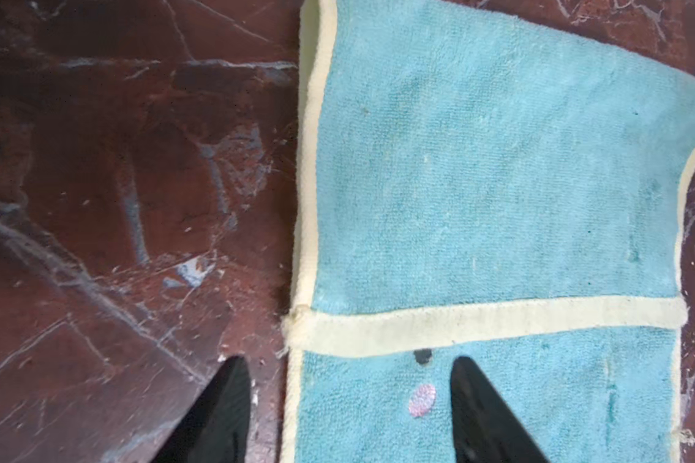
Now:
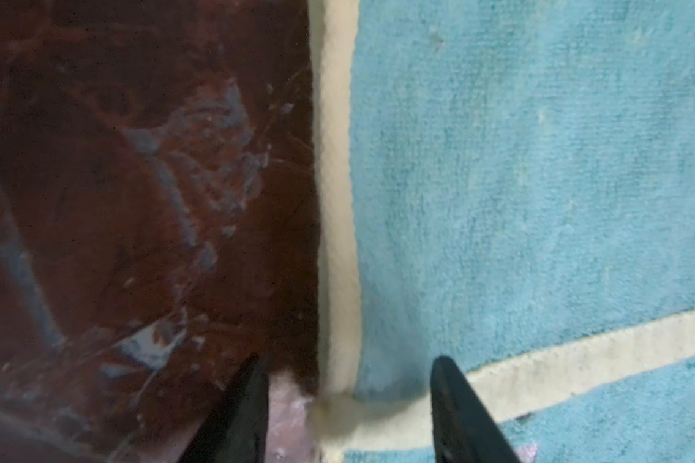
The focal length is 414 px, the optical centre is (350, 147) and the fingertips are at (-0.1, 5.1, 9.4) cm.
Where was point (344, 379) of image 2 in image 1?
[305, 298]
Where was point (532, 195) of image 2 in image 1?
[421, 204]
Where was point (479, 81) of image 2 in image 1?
[388, 135]
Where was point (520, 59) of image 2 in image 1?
[411, 125]
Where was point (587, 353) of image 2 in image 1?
[462, 314]
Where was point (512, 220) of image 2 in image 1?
[409, 218]
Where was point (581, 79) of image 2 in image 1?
[449, 141]
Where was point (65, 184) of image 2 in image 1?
[164, 169]
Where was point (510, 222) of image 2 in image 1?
[408, 218]
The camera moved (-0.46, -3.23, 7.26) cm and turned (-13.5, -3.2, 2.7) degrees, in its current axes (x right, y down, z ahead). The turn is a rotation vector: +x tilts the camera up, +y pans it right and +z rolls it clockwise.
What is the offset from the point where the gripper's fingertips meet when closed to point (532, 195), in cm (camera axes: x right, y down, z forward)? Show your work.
In image 1: (421, 204)
Lens distortion: small
Corrected for the turn = (421, 204) rotated by (13.5, 3.2, -2.7) degrees = (445, 102)
Disparity in y = 102 − 195 = -93 px
Pixels from centre = 102 − 147 = -45 px
Depth = (focal length × move down − pixels from centre × move ahead) / disparity = (414 × (-3.23) − (-45) × 7.26) / (-93) = (-1337.22 − (-326.7)) / (-93) = -1010.52 / (-93) = 10.9 cm
Right of the camera = (x − centre x) × depth / focal length = (532 − 350) × 10.9 / 414 = 4.8 cm
Down from the camera = (y − centre y) × depth / focal length = (195 − 147) × 10.9 / 414 = 1.3 cm
From the fingertips = (right, down, depth) − fingertips = (4.8, 1.3, 10.9) − (-0.1, 5.1, 9.4) = (4.9, -3.8, 1.5) cm
Between the fingers? no
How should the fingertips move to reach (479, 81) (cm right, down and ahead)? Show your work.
In image 1: (388, 135)
Lens distortion: small
Corrected for the turn = (388, 135) rotated by (13.5, 3.2, -2.7) degrees = (410, 32)
Disparity in x = 410 − 479 = -69 px
Pixels from centre = 410 − 350 = 60 px
Depth = (focal length × move right − pixels from centre × move ahead) / disparity = (414 × (-0.46) − 60 × 7.26) / (-69) = (-190.44 − 435.6) / (-69) = -626.04 / (-69) = 9.1 cm
Right of the camera = (x − centre x) × depth / focal length = (479 − 350) × 9.1 / 414 = 2.8 cm
Down from the camera = (y − centre y) × depth / focal length = (81 − 147) × 9.1 / 414 = -1.5 cm
From the fingertips = (right, down, depth) − fingertips = (2.8, -1.5, 9.1) − (-0.1, 5.1, 9.4) = (2.9, -6.6, -0.3) cm
Between the fingers? no
